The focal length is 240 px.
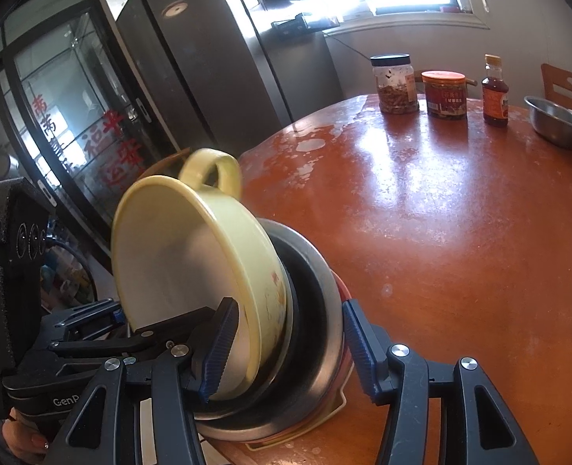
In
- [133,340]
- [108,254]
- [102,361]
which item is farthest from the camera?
[108,254]

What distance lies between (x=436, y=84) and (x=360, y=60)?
0.972 metres

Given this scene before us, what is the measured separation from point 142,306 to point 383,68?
22.55 inches

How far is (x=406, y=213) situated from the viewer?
0.248 meters

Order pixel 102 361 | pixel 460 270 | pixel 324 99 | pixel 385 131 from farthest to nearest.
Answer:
pixel 324 99 → pixel 385 131 → pixel 460 270 → pixel 102 361

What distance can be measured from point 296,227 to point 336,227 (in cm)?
5.2

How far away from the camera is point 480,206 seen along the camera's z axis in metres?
0.213

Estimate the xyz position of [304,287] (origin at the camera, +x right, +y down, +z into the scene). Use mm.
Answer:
(10, 30, 131)

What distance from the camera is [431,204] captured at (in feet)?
0.798

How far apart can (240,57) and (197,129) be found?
58.5 centimetres

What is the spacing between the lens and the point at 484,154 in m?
0.270

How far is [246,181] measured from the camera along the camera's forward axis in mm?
435

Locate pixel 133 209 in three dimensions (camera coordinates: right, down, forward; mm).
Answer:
(-90, -14, 122)

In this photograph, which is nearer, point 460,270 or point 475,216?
point 460,270

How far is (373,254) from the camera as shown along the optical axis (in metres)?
0.227

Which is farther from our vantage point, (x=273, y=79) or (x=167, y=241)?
(x=273, y=79)

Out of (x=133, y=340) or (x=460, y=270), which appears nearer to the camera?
(x=133, y=340)

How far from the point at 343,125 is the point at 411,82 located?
19.5cm

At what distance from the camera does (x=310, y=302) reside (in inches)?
4.92

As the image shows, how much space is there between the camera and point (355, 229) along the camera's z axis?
10.21 inches

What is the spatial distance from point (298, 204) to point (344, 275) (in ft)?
0.455

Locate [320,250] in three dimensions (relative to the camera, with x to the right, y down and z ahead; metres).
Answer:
(0.037, 0.019, 0.255)

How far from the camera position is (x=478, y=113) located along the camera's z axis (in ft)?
1.209
